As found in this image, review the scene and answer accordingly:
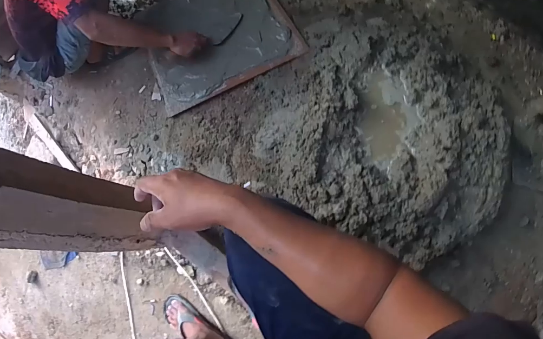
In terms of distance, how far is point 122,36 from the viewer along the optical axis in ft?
2.679

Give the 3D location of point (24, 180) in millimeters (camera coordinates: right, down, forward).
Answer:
(-371, 26, 406)

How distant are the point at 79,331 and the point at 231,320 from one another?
2.122 feet

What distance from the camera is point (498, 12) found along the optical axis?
0.893m

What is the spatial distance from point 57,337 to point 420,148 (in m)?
1.488

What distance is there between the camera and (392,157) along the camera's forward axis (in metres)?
0.825

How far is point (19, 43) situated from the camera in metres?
0.835

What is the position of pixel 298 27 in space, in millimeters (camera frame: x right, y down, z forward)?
(103, -463, 1030)

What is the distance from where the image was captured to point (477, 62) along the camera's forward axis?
907 millimetres

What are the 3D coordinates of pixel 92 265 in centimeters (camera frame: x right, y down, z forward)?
(-67.1, 39.2, 111.6)

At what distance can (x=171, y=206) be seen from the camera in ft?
1.226

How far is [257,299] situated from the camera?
1.402 feet

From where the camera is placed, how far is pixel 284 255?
0.364m

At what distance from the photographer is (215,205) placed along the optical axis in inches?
14.30
